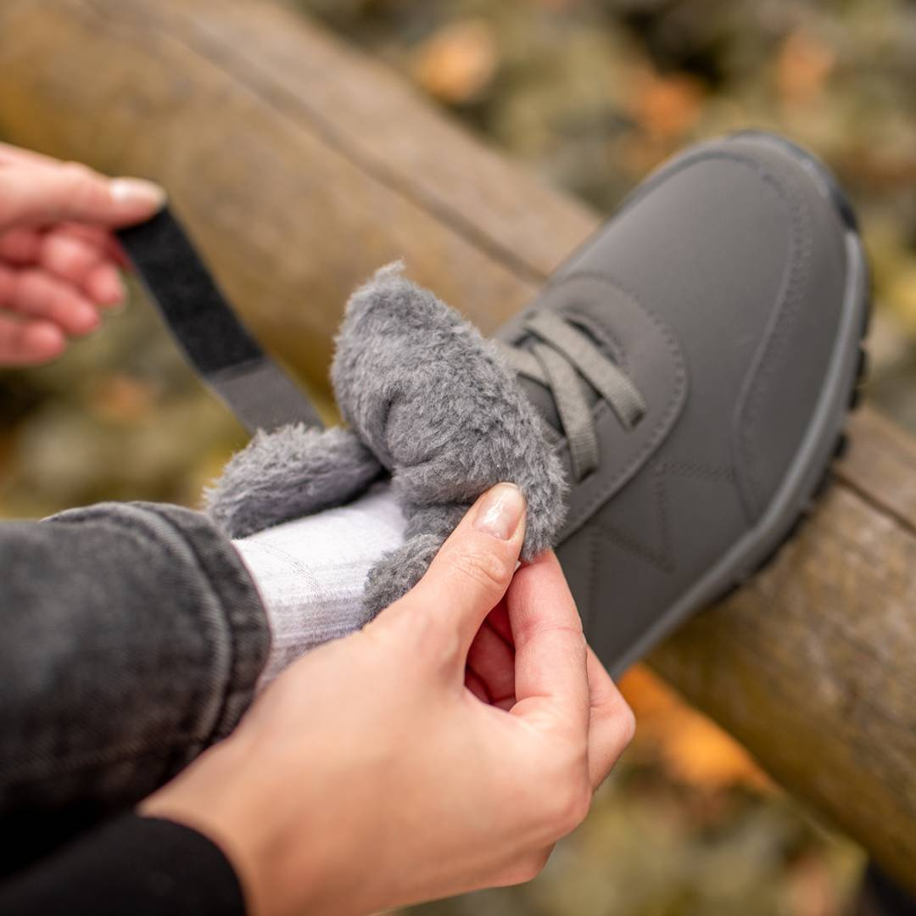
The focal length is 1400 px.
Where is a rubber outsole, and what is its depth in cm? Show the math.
Position in the image: (813, 443)
Edges: (616, 673), (854, 212)
Size in the image = √((854 − 616)² + (673 − 212)²) = 519 px
Real size ≈ 17.1 cm
Depth = focal length × real size ÷ size in the image = 1400 × 17.1 ÷ 519 = 46.1 cm
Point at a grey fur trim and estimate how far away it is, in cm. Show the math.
Position in the image: (408, 434)
Edges: (207, 503), (523, 396)
Size in the image = √((523 − 207)² + (503 − 396)²) = 334 px
Real size ≈ 9.2 cm
Depth = focal length × real size ÷ size in the image = 1400 × 9.2 ÷ 334 = 38.6 cm
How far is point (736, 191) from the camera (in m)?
0.48
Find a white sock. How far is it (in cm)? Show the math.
Position in the image: (319, 572)
Edges: (259, 688), (388, 484)
Size in the image = √((388 − 259)² + (688 − 484)²) = 241 px
Real size ≈ 6.5 cm
Depth = focal length × real size ÷ size in the image = 1400 × 6.5 ÷ 241 = 37.8 cm
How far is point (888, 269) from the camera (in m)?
0.68
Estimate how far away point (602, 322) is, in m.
0.46
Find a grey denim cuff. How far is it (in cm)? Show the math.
Position in the image: (213, 601)
Edges: (156, 504), (249, 703)
Size in the image = √((249 − 156)² + (703 − 504)²) = 220 px
Real size ≈ 5.1 cm
Depth = focal length × real size ÷ size in the image = 1400 × 5.1 ÷ 220 = 32.5 cm
